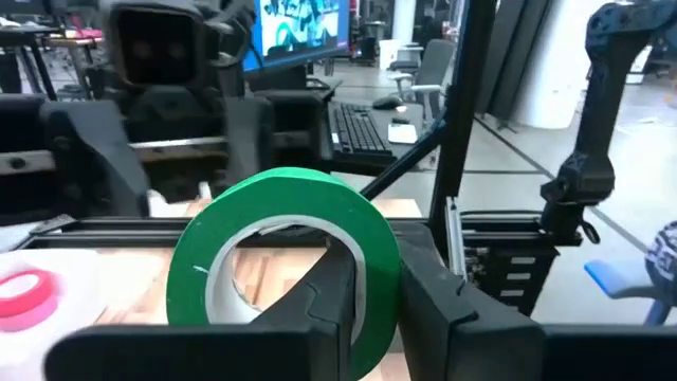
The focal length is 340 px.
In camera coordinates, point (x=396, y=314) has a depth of 92 mm.
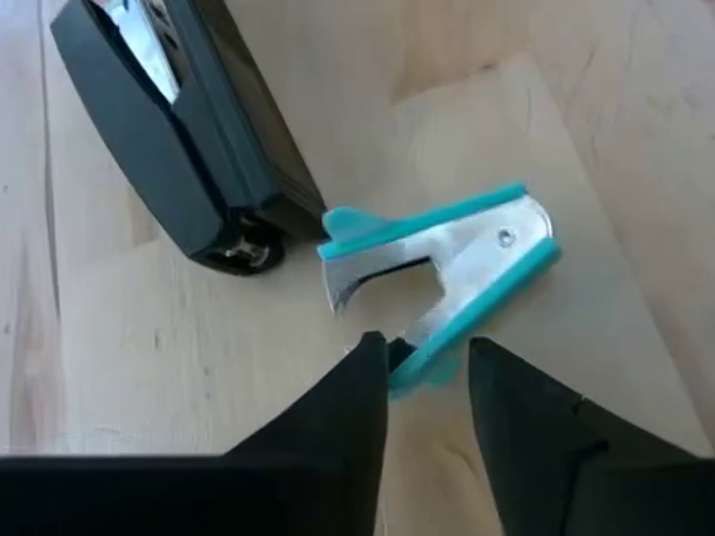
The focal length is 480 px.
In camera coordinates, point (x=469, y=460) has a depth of 119 mm.
